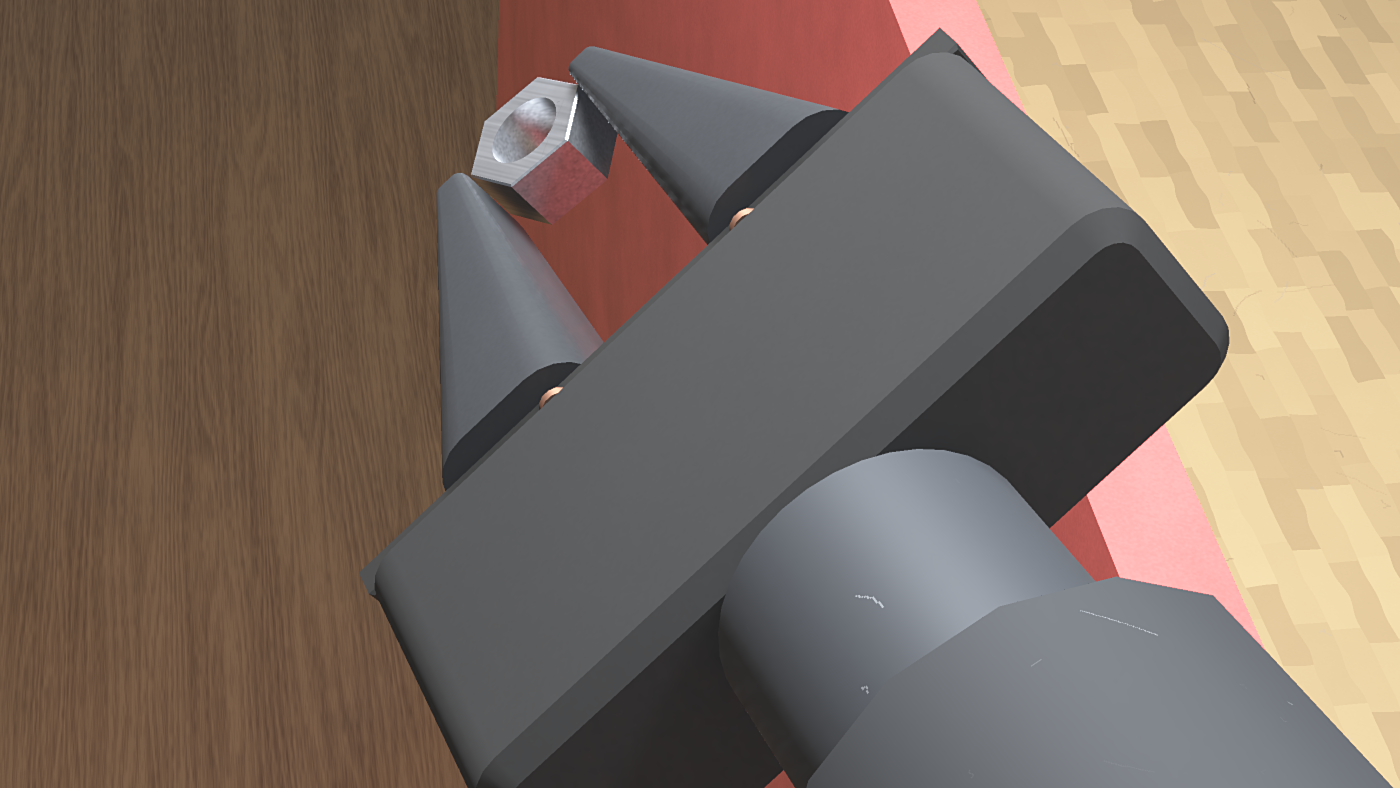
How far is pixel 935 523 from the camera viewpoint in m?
0.274

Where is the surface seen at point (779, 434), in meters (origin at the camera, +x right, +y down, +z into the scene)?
(0.009, 0.005, 0.296)

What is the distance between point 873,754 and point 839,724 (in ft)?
0.062

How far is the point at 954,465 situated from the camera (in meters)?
0.286

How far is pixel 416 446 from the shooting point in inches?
72.11

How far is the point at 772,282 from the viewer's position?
0.312m

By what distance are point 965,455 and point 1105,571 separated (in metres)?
0.163

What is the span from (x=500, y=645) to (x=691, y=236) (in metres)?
0.544

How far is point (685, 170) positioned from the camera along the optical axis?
34.1cm

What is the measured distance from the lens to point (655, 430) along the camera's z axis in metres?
0.310

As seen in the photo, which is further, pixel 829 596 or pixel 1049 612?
pixel 829 596

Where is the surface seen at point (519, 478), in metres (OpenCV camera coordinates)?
(-0.023, 0.011, 0.321)

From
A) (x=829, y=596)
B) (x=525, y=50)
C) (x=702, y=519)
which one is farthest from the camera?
(x=525, y=50)

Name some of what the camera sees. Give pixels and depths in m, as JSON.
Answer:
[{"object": "nut", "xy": [544, 151], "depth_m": 0.381}]

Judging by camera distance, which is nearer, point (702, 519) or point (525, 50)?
point (702, 519)

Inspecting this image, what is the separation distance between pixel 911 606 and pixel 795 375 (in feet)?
0.145

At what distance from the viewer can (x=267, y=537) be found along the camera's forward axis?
68.95 inches

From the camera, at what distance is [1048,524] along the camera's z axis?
1.000ft
